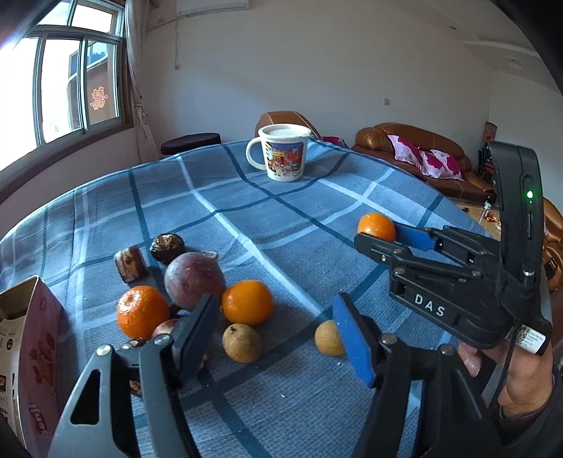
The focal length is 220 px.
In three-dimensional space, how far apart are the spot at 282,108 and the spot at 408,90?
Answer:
1791 mm
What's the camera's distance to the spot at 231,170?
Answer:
408 mm
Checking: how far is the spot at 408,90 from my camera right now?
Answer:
1923 mm
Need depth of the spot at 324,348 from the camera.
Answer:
132 mm
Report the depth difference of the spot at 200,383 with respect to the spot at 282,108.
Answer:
-1953 mm
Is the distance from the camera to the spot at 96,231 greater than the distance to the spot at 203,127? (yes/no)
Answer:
no
